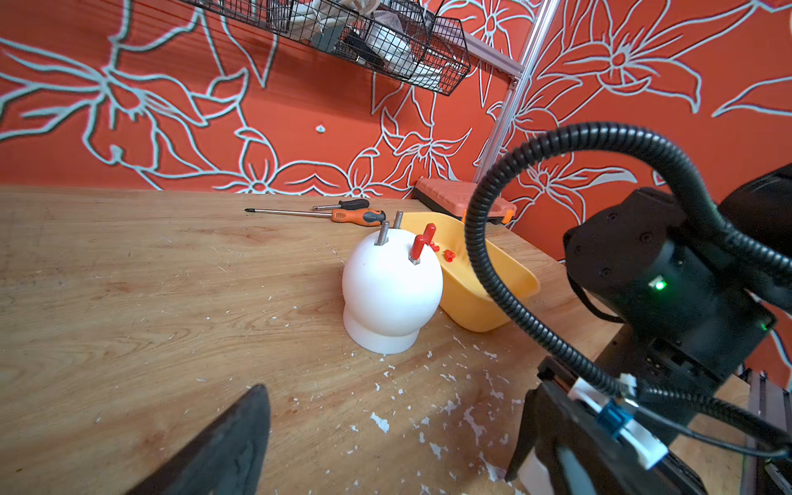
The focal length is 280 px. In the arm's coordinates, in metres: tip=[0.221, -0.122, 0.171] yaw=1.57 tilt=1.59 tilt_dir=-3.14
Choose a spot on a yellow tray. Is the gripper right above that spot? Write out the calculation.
Yellow tray: at (468, 305)
Where the gripper would land: below the picture
Error right in the picture ~ 0.123 m
Error up in the picture ~ 0.229 m
Picture right, in the arm's axes = (cos(yaw), sin(yaw)) = (cos(1.57), sin(1.57)) = (0.001, 1.000)
Picture up, in the arm's axes = (-sin(yaw), cos(yaw)) = (-1.000, 0.001)
Move = error right * picture right + error up * picture up = 0.123 * (0.001, 1.000) + 0.229 * (-1.000, 0.001) = (-0.229, 0.123) m
Goal = tip + move = (0.221, -0.122) + (-0.229, 0.123) = (-0.008, 0.001) m
Length of the move = sqrt((-0.229)**2 + 0.123**2) = 0.260 m
Lined up (within 0.02 m)? 0.260 >= 0.02, so no
